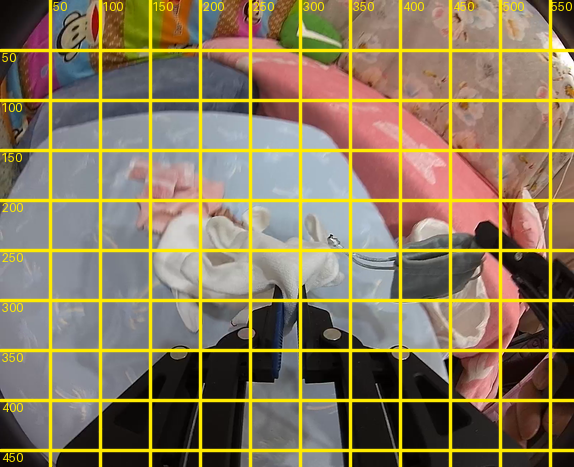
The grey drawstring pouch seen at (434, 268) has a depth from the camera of 13 centimeters.
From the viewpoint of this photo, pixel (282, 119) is 57 centimeters away.
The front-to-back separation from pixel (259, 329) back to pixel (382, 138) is 36 centimeters.
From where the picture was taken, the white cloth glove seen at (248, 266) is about 13 centimeters away.
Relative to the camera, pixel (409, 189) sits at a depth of 42 centimeters.
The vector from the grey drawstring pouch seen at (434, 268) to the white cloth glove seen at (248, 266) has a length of 12 centimeters.
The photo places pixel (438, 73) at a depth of 61 centimeters.
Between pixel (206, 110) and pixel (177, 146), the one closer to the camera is pixel (177, 146).
